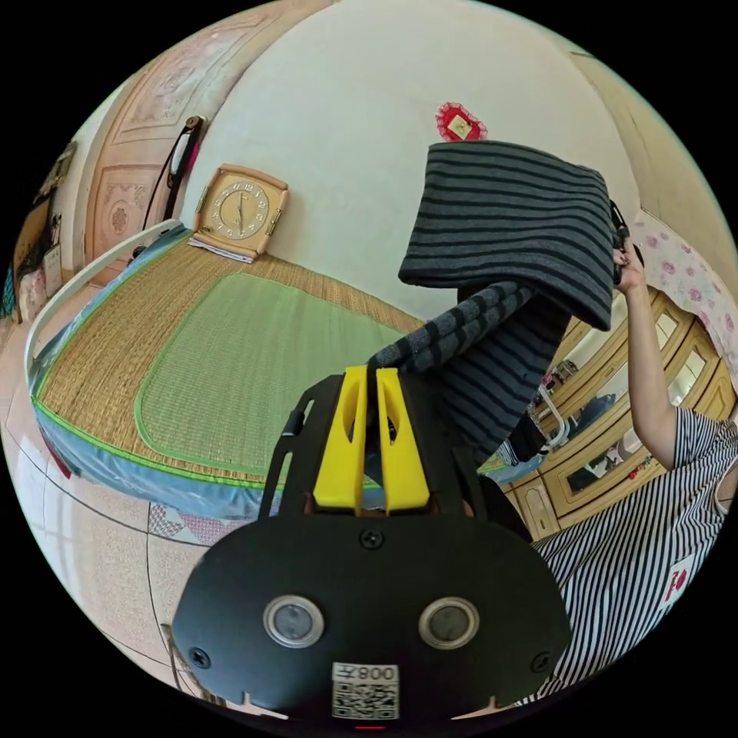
From the lens, the surface at x=312, y=294 is about 105.8 centimeters away.
Measured from the camera, the surface at x=308, y=235 is 107.1 centimeters away.
The distance between the camera and the surface at x=337, y=207 comes out to 98.6 centimeters.
Of the surface at x=351, y=320 and the surface at x=231, y=316, nearest the camera position is the surface at x=231, y=316.
Measured from the camera, the surface at x=262, y=265 is 98.8 centimeters away.
The direct distance between the surface at x=308, y=235 and the surface at x=548, y=425 works out to 241.5 centimeters.
The surface at x=548, y=425 sits 155.9 centimeters from the camera.
Taking depth into account, the surface at x=337, y=207 and the surface at x=312, y=294 are 53.1 centimeters apart.
